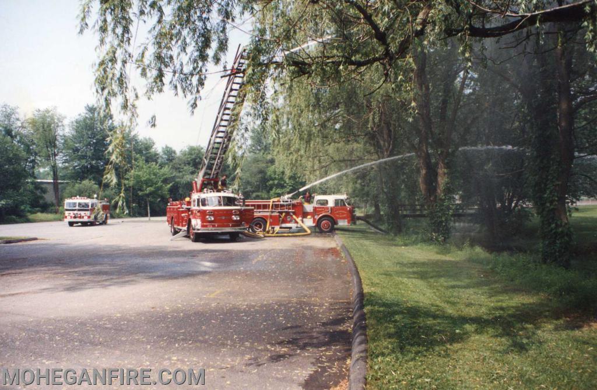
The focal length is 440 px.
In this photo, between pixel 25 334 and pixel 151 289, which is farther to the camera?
pixel 151 289

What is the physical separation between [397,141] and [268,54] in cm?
1875

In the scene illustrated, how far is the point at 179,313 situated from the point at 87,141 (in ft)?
195

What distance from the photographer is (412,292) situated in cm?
852

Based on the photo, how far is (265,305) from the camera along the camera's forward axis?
26.0 feet

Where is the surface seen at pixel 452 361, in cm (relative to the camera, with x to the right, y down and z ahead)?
(170, 184, 483)

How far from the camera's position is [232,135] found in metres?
7.42

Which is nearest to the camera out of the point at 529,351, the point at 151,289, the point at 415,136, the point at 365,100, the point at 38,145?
the point at 529,351

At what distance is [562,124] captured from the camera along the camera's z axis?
41.5 ft

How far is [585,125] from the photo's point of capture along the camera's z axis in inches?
627

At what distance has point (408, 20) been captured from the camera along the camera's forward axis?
21.7 ft

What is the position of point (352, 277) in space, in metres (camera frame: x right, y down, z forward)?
(1.30, 2.00, 10.52)

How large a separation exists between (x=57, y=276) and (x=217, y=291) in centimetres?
470

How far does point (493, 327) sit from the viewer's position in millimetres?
6148

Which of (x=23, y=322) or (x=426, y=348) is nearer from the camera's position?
(x=426, y=348)

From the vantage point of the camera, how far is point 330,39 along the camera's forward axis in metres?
8.95

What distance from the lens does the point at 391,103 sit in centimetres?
2069

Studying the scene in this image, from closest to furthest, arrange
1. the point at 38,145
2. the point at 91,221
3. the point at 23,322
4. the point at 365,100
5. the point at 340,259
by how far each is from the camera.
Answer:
1. the point at 23,322
2. the point at 340,259
3. the point at 365,100
4. the point at 91,221
5. the point at 38,145

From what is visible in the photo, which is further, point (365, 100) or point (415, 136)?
point (415, 136)

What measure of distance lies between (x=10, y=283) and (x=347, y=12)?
9304mm

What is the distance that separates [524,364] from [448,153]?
15.5 metres

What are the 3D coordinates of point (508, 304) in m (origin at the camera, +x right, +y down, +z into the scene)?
(3.69, 1.93, 7.69)

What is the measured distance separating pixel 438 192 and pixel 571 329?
1375cm
